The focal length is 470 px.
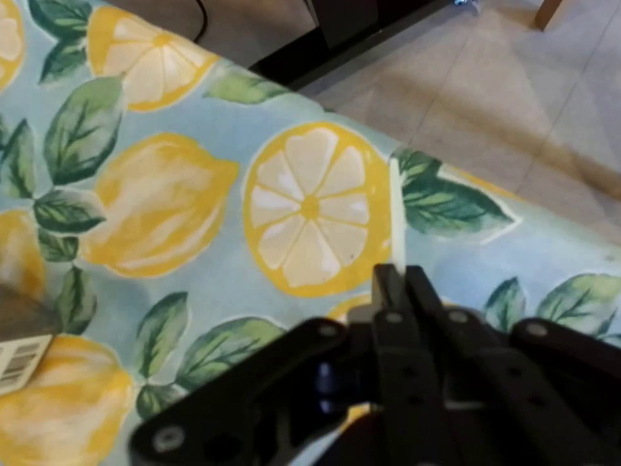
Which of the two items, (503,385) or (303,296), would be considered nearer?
(503,385)

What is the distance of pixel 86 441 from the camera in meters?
0.223

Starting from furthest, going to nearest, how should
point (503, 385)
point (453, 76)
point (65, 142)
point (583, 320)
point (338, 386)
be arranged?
point (453, 76), point (65, 142), point (583, 320), point (338, 386), point (503, 385)

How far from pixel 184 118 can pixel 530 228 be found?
16.3 cm

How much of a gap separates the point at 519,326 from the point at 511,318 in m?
0.077

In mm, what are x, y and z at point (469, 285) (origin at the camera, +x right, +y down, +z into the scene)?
(66, 22, 195)

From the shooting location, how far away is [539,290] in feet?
0.623

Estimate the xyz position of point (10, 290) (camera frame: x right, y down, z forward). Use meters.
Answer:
(-0.144, 0.028, 0.231)

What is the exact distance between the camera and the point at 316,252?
0.690 feet

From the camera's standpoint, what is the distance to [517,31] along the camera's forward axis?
928 mm

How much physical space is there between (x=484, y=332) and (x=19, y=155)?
238 millimetres

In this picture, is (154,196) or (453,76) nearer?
(154,196)

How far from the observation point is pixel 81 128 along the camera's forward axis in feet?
0.784

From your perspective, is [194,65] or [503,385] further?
[194,65]

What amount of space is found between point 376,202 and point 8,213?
0.184 m

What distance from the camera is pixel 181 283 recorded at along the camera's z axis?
0.722 ft

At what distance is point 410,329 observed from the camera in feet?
0.386

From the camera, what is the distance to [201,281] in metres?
0.218

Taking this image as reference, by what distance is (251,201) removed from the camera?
8.55 inches

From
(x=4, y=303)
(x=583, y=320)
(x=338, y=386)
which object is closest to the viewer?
(x=338, y=386)

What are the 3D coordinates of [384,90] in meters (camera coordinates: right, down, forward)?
(0.151, -0.291, 0.965)

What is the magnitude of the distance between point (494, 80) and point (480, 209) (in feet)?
2.743

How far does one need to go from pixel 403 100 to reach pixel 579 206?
39.1 cm
